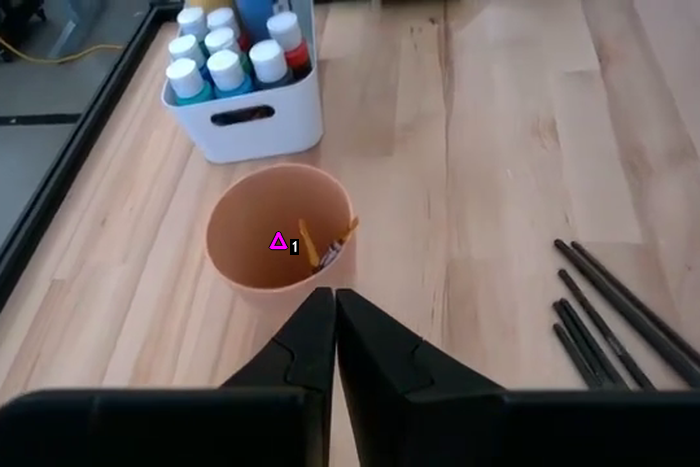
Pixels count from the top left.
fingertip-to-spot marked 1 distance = 14 cm
